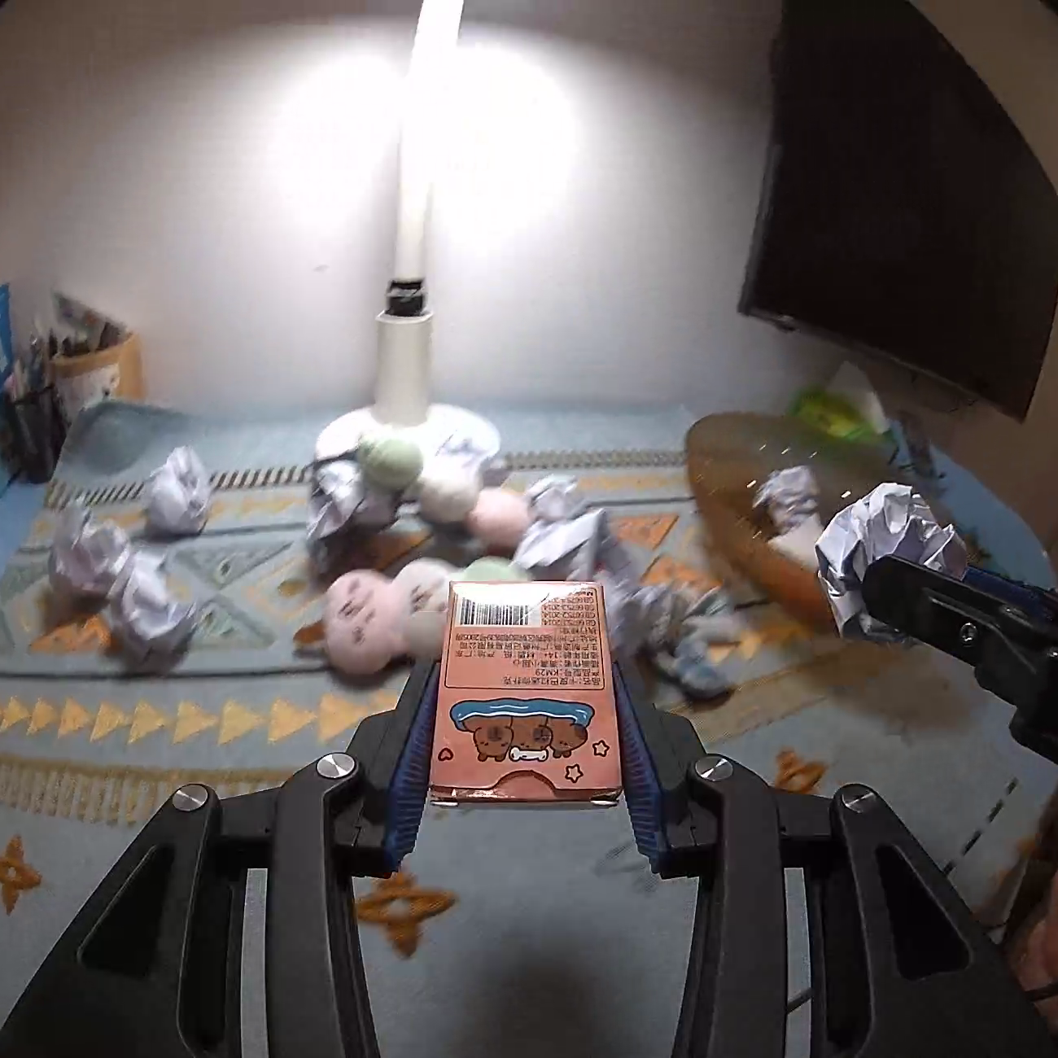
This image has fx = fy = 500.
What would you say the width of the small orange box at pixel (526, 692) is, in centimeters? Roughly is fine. 4 cm
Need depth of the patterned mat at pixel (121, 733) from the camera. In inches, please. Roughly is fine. 7 in
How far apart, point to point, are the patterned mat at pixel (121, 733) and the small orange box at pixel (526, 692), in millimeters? 220 mm
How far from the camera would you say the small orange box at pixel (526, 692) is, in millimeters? 103 mm
